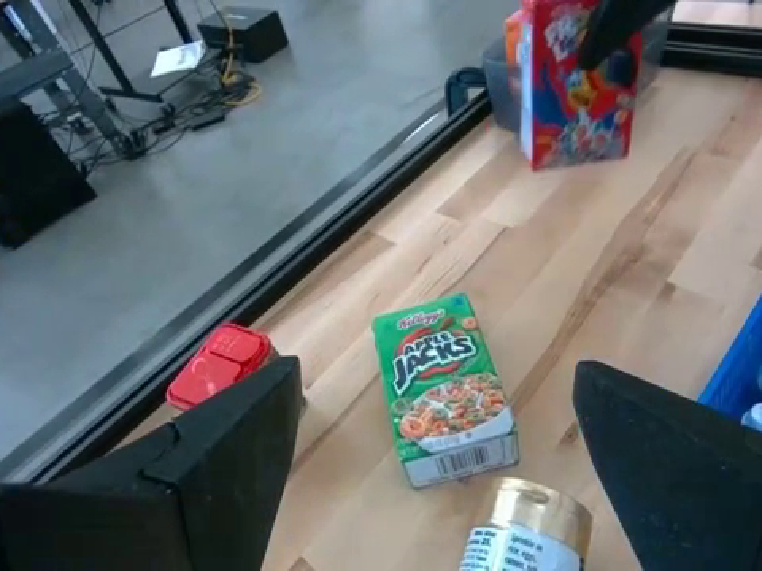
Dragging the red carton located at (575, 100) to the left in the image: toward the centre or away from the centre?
toward the centre
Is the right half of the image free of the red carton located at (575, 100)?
no
